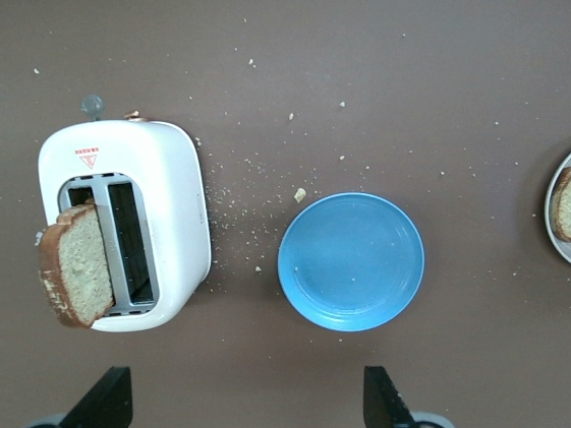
pixel [289, 329] depth (from camera): 58.3 centimeters
larger camera distance pixel [191, 31] or pixel [245, 396]: pixel [245, 396]
viewer distance to pixel [471, 110]: 52.2 centimeters
camera-to-pixel [61, 46] distance: 51.2 centimeters
pixel [213, 260] range from camera: 56.5 centimeters
camera-to-pixel [92, 38] distance: 51.0 centimeters
true distance pixel [92, 38] to pixel [245, 396]: 55.9 centimeters
